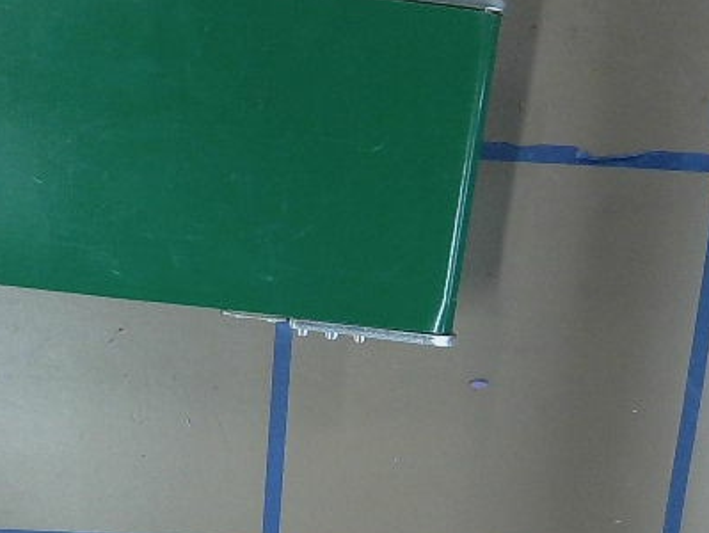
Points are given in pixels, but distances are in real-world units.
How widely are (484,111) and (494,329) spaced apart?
0.451 feet

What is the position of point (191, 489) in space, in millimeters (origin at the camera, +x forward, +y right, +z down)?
(471, -96, 131)

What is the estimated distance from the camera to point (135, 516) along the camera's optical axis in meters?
0.47

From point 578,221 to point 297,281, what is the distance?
17.5 cm

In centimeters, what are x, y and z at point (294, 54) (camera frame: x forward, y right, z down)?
(37.9, -2.8, -9.6)

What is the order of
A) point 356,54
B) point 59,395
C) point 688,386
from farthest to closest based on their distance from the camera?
point 688,386 > point 59,395 > point 356,54

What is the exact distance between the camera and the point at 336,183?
1.265 ft

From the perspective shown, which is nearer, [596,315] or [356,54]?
[356,54]

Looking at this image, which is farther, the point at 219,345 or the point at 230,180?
the point at 219,345

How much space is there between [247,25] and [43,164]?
113 mm

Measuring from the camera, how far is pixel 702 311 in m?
0.48

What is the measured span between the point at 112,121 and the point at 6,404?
0.19 meters

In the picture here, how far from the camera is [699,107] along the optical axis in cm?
46.8

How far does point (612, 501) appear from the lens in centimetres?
49.4

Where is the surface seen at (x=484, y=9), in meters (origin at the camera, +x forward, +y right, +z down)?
(0.384, 0.058, -0.115)

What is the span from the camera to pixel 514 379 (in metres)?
0.48

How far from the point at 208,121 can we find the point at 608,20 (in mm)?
225

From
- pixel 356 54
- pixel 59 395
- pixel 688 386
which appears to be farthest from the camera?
pixel 688 386

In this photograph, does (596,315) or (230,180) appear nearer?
(230,180)

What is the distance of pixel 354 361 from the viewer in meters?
0.47

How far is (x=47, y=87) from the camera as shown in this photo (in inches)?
14.65

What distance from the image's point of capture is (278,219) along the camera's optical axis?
0.39m

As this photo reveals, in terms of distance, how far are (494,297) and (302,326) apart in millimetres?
130
